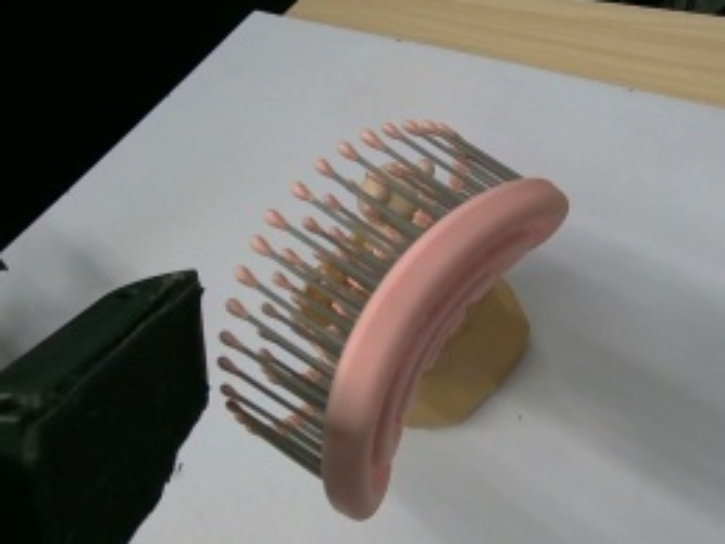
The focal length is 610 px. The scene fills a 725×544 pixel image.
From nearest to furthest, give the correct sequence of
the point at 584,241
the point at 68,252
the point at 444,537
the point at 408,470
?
the point at 444,537
the point at 408,470
the point at 584,241
the point at 68,252

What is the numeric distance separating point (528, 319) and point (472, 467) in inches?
2.98

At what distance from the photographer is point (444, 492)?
0.875ft

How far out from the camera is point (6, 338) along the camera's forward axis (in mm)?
472

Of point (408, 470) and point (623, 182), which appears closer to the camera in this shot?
point (408, 470)

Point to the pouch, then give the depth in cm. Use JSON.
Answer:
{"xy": [478, 355], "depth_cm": 25.2}

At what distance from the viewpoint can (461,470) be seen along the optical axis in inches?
10.59

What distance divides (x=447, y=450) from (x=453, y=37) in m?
0.345

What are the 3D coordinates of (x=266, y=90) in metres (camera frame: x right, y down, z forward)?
(-0.079, -0.153, 0.515)

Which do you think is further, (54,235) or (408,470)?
(54,235)

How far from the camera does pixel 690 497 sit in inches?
8.74

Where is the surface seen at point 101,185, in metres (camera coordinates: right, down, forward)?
(-0.220, -0.075, 0.539)

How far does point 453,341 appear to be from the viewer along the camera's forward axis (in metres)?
0.237

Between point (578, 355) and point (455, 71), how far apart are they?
239mm

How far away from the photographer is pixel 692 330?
254 mm

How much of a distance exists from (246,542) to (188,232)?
0.230 meters

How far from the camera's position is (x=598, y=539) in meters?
0.230

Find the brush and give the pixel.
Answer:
[428, 297]

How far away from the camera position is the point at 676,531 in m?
0.219
